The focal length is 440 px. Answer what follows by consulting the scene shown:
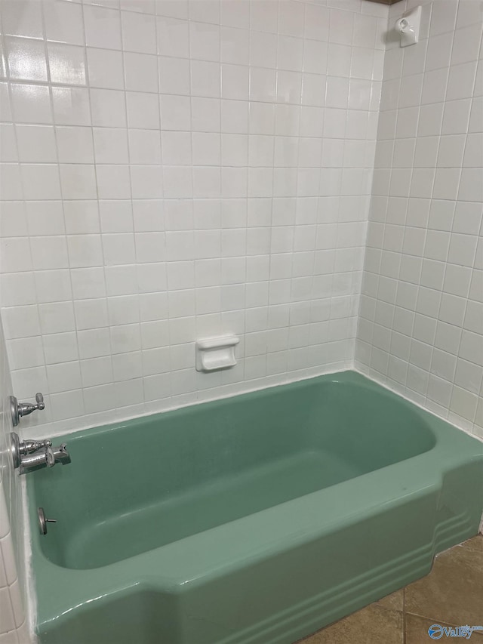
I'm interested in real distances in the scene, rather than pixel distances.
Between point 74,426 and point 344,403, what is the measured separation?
1.17m

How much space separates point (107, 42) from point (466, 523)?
2.04 m

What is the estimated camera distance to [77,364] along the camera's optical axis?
1574mm

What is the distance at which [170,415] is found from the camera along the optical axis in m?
1.75

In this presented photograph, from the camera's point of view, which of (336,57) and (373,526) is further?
(336,57)

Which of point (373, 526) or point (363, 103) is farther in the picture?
point (363, 103)

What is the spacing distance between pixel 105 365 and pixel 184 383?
1.09ft

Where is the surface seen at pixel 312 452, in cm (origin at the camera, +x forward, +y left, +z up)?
(208, -33, -62)

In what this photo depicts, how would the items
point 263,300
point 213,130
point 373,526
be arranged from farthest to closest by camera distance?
point 263,300
point 213,130
point 373,526

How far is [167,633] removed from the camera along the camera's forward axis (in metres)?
1.08

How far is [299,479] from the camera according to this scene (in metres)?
1.95

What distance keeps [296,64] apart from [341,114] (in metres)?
0.27

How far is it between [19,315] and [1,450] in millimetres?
679

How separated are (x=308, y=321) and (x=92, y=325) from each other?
94cm

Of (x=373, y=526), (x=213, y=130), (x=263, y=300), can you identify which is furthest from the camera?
(x=263, y=300)

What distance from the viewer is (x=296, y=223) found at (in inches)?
71.4

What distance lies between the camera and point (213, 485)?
6.17 feet

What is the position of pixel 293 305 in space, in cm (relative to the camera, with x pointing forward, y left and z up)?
(193, -23, 7)

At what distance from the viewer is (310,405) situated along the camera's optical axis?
6.77ft

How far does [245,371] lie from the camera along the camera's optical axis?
6.27 feet

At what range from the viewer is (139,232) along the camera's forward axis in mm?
1531

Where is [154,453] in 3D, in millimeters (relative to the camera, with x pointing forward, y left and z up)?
(1752, 347, -523)
